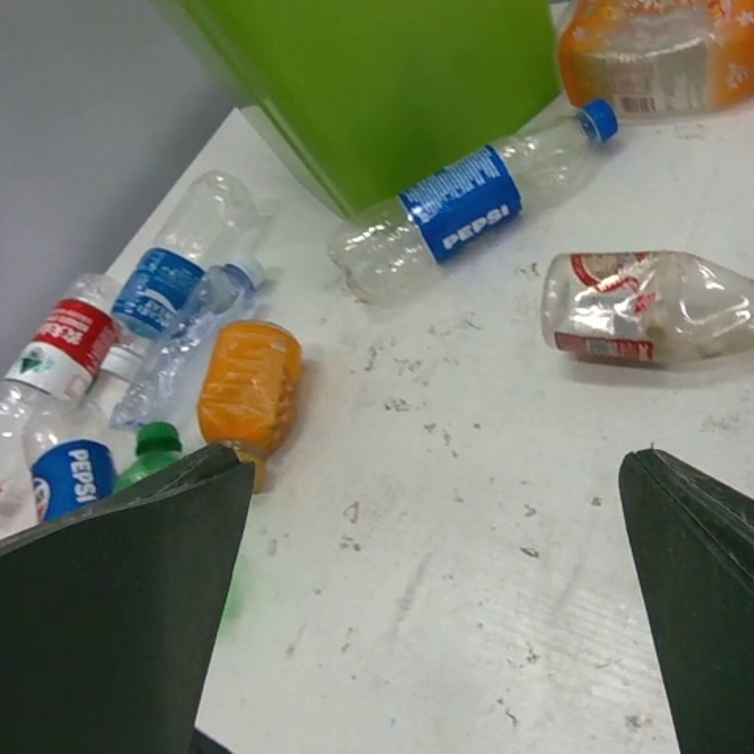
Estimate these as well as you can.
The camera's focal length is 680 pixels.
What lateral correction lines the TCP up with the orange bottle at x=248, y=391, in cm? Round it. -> left: 13 centimetres
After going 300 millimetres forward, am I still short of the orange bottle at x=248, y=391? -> nope
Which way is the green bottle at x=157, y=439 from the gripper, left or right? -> left
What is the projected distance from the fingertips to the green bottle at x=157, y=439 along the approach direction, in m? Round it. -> 0.20 metres
